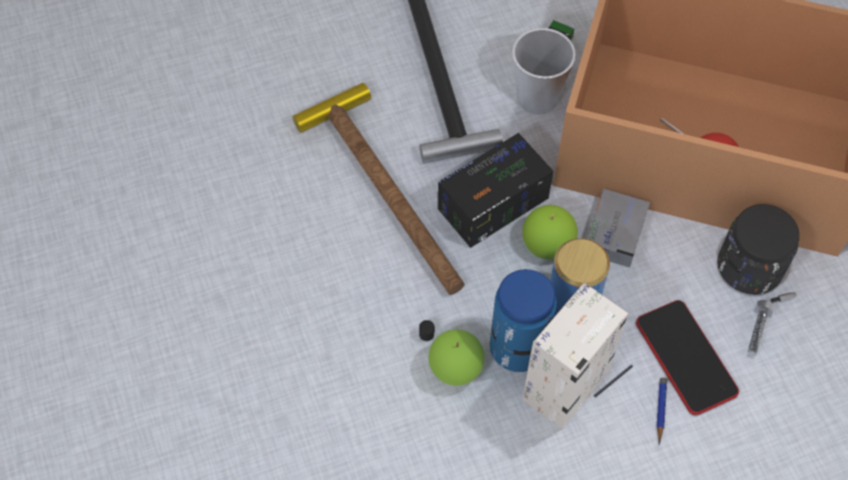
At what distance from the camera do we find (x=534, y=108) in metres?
1.69

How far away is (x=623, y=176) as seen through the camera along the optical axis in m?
1.58

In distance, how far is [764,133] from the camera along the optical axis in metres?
1.69

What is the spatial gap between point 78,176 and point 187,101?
0.18 meters

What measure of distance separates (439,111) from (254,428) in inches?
20.37

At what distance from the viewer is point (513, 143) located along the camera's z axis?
1.60 m

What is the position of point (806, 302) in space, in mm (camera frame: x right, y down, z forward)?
(486, 79, 1566)

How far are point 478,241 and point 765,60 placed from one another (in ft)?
1.57

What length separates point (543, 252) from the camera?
155.5 centimetres

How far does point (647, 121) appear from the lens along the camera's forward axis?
1.70m

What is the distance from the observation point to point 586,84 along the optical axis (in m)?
1.67

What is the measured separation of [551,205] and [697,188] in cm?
18.5

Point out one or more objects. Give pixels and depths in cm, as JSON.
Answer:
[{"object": "box", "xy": [618, 225], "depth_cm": 158.5}, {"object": "cap", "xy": [426, 330], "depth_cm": 152.1}]

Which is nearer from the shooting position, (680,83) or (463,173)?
(463,173)

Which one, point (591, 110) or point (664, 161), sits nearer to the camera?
point (664, 161)

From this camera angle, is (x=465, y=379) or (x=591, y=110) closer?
(x=465, y=379)

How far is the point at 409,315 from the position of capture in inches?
61.23

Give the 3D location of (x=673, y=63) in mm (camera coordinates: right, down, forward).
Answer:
(354, -251, 1749)
